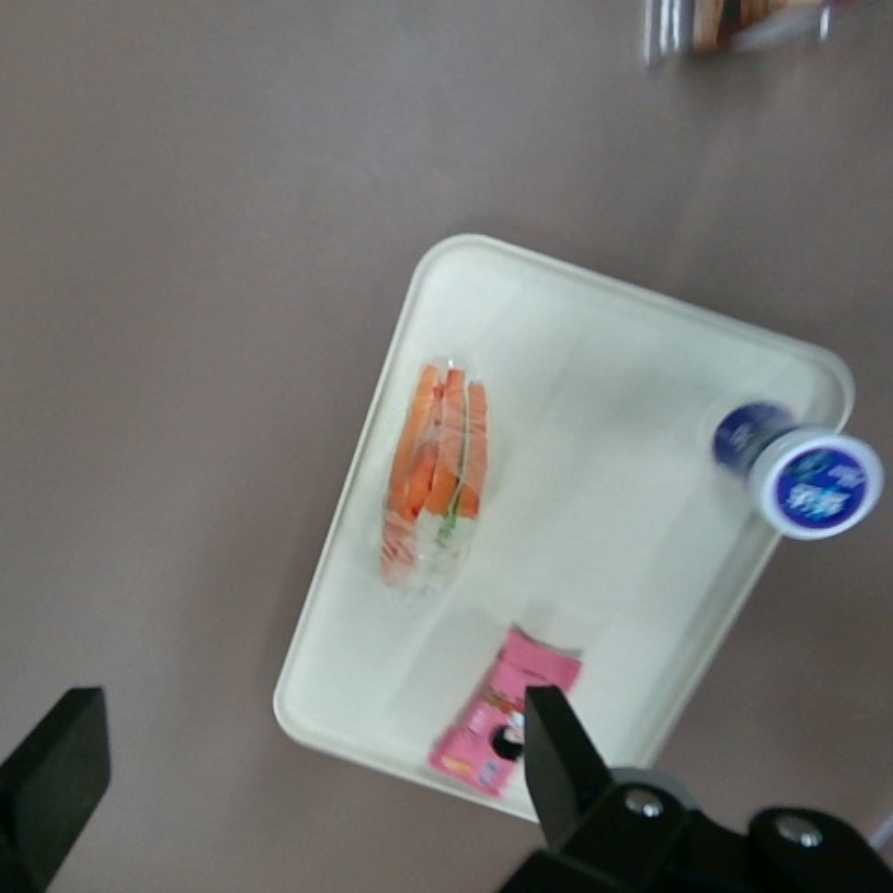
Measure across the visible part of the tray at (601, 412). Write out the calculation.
Physical span ≈ 27.1 cm
Edge pixels: (348, 475), (740, 605)
Span in the image = √((740 − 348)² + (605 − 475)²) = 413 px
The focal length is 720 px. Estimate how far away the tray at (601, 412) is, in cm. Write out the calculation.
Depth = focal length × physical span ÷ span in the image = 720 × 27.1 ÷ 413 = 47.2 cm
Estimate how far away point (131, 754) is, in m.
0.569
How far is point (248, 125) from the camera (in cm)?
41.5
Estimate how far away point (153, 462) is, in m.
0.489
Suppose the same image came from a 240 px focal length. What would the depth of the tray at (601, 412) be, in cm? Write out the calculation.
Depth = focal length × physical span ÷ span in the image = 240 × 27.1 ÷ 413 = 15.7 cm
